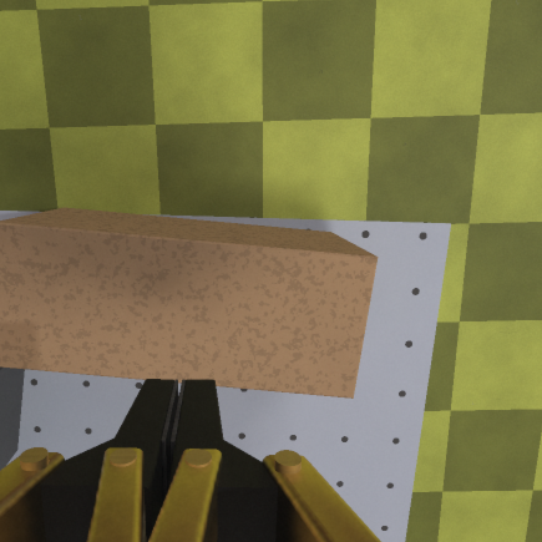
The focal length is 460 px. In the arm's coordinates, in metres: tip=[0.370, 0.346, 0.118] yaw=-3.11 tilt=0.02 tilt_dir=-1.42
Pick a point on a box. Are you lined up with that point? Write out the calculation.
Box: pixel (182, 300)
Where the gripper would land: (197, 321)
Error right in the picture ≈ -0.006 m
Error up in the picture ≈ 0.008 m
Picture right, in the arm's axes = (cos(yaw), sin(yaw)) = (cos(-3.11), sin(-3.11)) = (-1.000, -0.032)
Picture up, in the arm's axes = (-sin(yaw), cos(yaw)) = (0.032, -1.000)
Move = error right × picture right + error up × picture up = -0.006 × (-1.000, -0.032) + 0.008 × (0.032, -1.000) = (0.006, -0.008) m
Target = tip + move = (0.370, 0.346) + (0.006, -0.008) = (0.376, 0.338) m
Length of the move = √(0.006² + (-0.008)²) = 0.010 m
Lined up (within 0.02 m)? 0.010 < 0.02, so yes
